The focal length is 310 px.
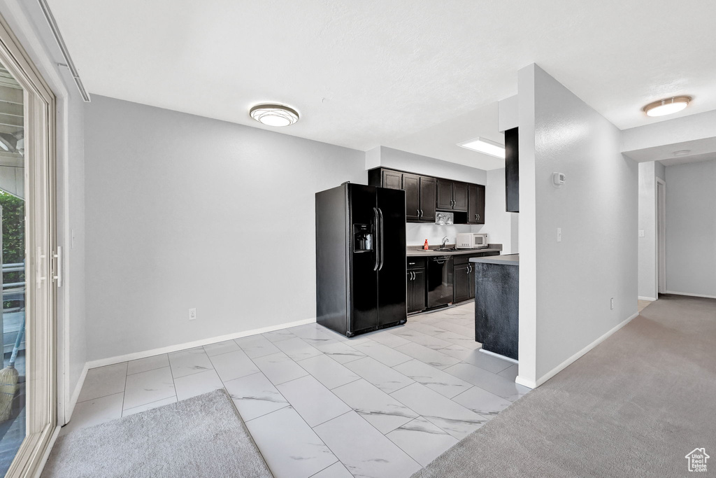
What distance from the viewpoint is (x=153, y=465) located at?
1672mm

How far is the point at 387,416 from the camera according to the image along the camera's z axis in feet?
6.86

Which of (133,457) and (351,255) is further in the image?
(351,255)

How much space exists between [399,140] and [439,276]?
2235mm

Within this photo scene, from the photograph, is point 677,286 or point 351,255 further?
point 677,286

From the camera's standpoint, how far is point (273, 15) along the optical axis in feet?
6.36

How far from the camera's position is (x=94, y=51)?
7.51 feet

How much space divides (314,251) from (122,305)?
7.38ft

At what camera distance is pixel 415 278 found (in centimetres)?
473

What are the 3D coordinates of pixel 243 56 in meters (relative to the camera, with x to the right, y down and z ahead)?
(-0.87, -1.39, 2.37)

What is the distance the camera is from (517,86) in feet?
9.30

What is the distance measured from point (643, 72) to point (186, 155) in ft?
14.4

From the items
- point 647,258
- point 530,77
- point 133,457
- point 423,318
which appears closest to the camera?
point 133,457

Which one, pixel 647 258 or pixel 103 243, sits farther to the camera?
pixel 647 258

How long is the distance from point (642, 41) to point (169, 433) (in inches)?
162

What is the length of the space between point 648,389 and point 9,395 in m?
4.10

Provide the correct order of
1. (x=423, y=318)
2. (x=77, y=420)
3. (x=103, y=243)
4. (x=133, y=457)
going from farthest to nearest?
(x=423, y=318)
(x=103, y=243)
(x=77, y=420)
(x=133, y=457)

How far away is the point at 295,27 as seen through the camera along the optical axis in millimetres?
2055

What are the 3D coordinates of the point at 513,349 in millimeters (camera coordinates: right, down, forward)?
(1503, 1067, 2996)

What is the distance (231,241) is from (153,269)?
822 mm

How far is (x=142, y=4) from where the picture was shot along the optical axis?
6.07 feet

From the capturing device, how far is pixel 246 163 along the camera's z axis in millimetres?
3791

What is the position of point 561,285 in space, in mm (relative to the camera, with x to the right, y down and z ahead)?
(1810, 416, 2754)
